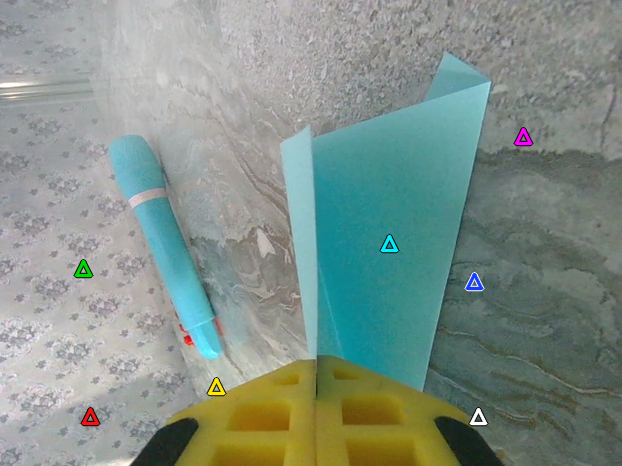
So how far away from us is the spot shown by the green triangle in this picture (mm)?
662 millimeters
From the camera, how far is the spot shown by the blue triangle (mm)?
107 millimeters
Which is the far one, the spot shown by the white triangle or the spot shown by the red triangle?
the spot shown by the red triangle
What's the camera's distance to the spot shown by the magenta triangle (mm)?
84 millimeters
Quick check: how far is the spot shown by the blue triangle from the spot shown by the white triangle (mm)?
47 millimeters
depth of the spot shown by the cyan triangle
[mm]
122 millimeters
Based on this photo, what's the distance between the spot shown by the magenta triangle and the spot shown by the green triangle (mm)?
737 millimeters
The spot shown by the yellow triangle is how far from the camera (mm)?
496 millimeters
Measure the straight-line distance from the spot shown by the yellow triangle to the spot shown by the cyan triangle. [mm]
449 millimeters
